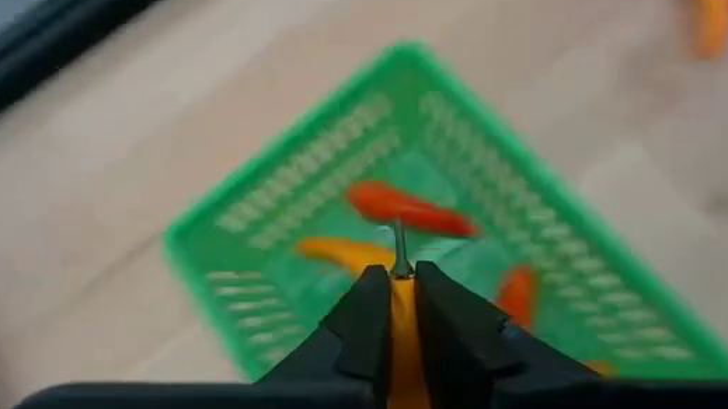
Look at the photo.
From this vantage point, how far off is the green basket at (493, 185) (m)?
Somewhere near 0.167 meters.
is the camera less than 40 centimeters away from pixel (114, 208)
Yes.
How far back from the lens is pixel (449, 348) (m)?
Pixel (449, 348) sits about 0.073 meters away.
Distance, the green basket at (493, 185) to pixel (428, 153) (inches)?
Close to 1.5 inches.
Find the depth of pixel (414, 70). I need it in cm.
Somewhere near 15.8 centimeters.
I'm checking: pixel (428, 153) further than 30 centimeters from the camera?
No.
